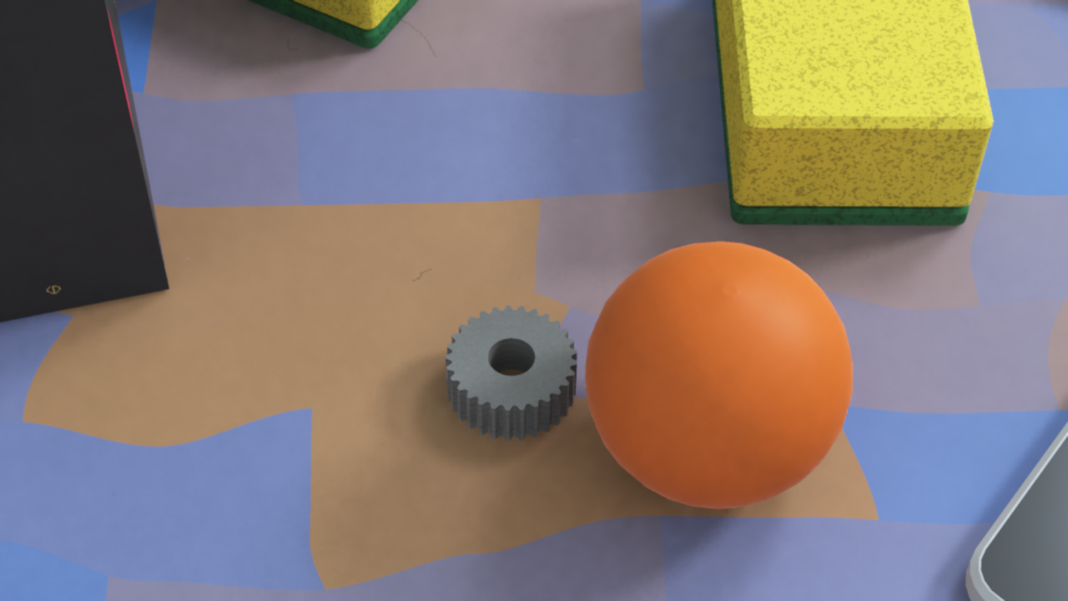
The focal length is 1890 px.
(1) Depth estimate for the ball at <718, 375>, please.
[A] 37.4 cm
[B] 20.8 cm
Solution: [A] 37.4 cm
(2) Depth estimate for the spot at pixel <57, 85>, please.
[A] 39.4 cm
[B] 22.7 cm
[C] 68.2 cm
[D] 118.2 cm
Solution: [A] 39.4 cm
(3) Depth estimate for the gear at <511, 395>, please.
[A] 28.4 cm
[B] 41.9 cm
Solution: [B] 41.9 cm
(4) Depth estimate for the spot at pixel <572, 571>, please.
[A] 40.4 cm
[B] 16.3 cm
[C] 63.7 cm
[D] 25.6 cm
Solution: [A] 40.4 cm
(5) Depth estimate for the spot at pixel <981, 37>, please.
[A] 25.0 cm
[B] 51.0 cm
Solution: [B] 51.0 cm
